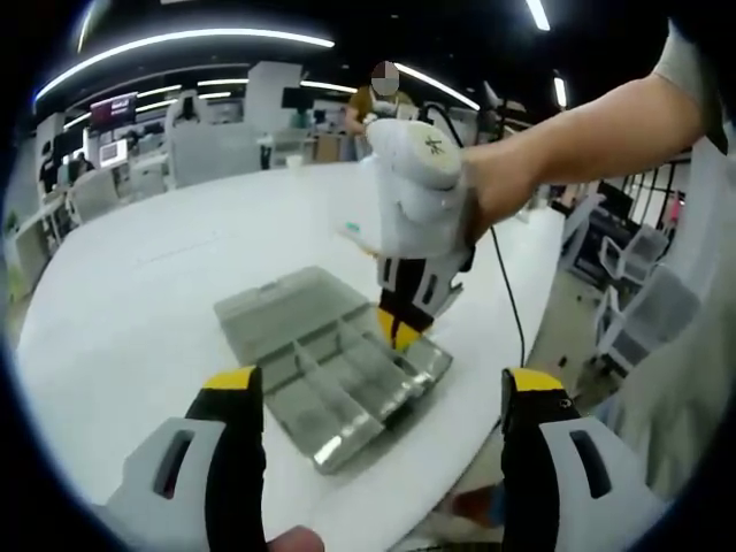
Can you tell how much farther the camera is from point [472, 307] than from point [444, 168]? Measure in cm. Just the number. 27.2
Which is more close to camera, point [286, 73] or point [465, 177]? point [465, 177]
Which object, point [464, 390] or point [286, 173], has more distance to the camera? point [286, 173]
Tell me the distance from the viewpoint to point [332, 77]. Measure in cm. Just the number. 364.5
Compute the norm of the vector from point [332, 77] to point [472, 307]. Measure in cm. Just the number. 507.6
